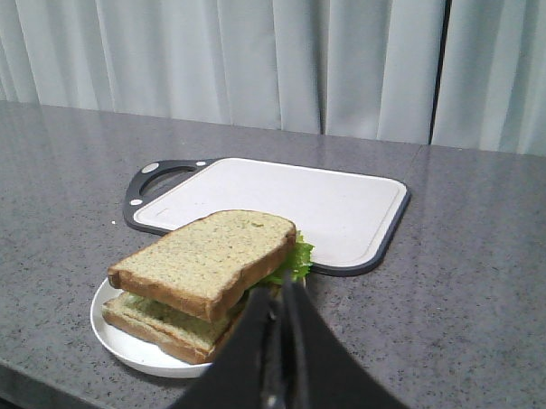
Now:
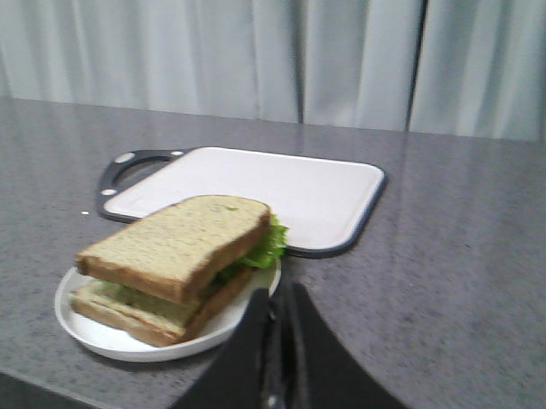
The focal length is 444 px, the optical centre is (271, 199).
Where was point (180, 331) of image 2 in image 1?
[210, 349]
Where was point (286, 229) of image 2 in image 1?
[311, 247]
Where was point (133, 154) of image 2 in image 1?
[158, 164]
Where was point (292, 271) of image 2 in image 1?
[317, 289]
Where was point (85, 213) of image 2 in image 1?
[114, 223]
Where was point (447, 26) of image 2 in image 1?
[473, 42]
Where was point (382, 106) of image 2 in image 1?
[406, 120]
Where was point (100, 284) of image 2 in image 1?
[132, 298]
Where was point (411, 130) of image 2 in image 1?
[434, 143]
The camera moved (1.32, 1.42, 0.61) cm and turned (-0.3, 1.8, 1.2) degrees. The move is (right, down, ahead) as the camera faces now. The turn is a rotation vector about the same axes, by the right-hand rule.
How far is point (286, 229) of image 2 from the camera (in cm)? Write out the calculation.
Same point in image 1: (311, 247)
Lens distortion: small
With the camera's turn undone = (311, 247) rotated by (0.3, -1.8, -1.2) degrees = (298, 244)
Disparity in y = 244 − 229 = 15 px
Pixels from centre = 244 − 199 = 45 px
Depth = (focal length × move down − pixels from centre × move ahead) / disparity = (444 × 1.42 − 45 × 0.61) / 15 = (630.48 − 27.45) / 15 = 603.03 / 15 = 40.2 cm
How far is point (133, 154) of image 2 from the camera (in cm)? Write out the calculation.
Same point in image 1: (158, 164)
Lens distortion: small
With the camera's turn undone = (158, 164) rotated by (0.3, -1.8, -1.2) degrees = (142, 164)
Disparity in y = 164 − 154 = 10 px
Pixels from centre = 164 − 199 = -35 px
Depth = (focal length × move down − pixels from centre × move ahead) / disparity = (444 × 1.42 − (-35) × 0.61) / 10 = (630.48 − (-21.35)) / 10 = 651.83 / 10 = 65.2 cm
